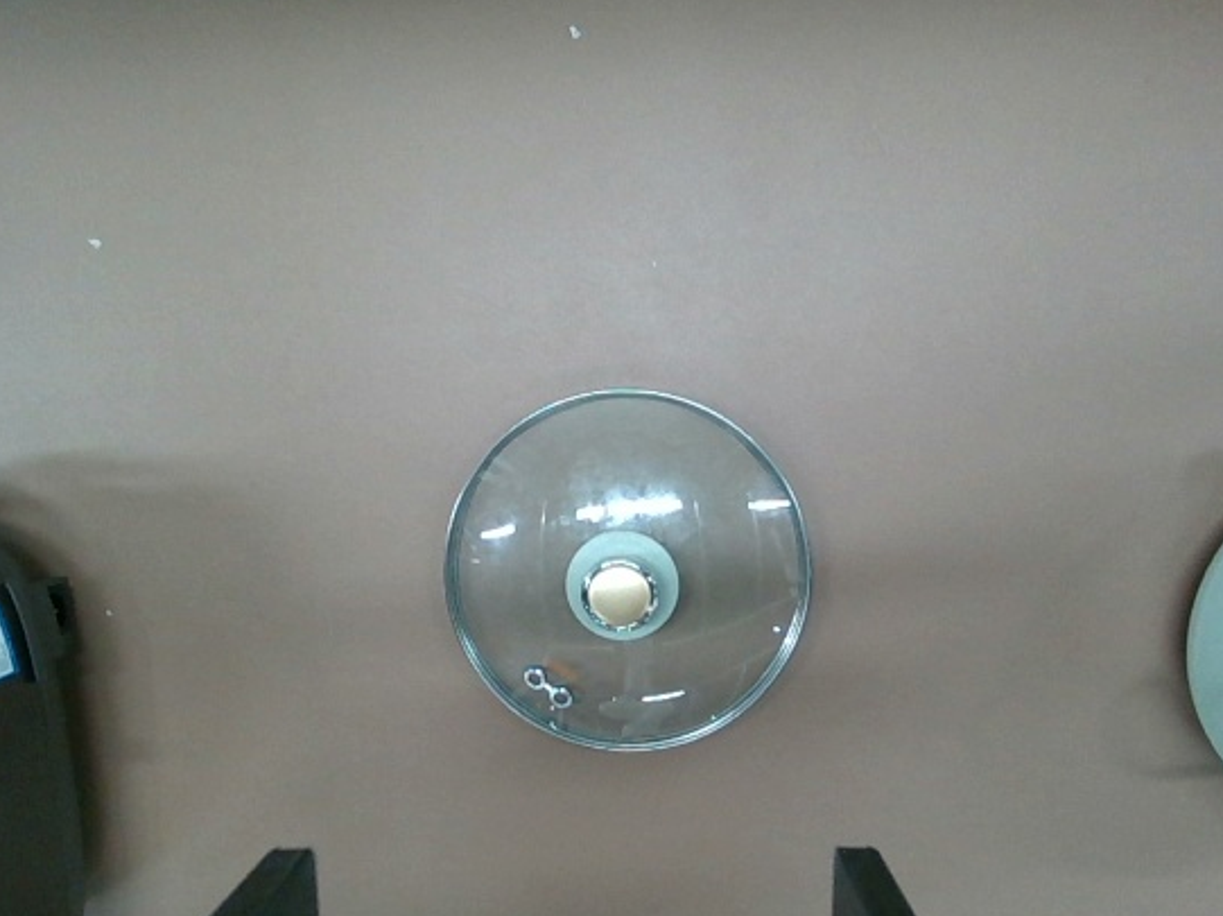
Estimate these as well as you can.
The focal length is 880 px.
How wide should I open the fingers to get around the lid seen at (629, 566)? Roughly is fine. About 0.24 meters across.
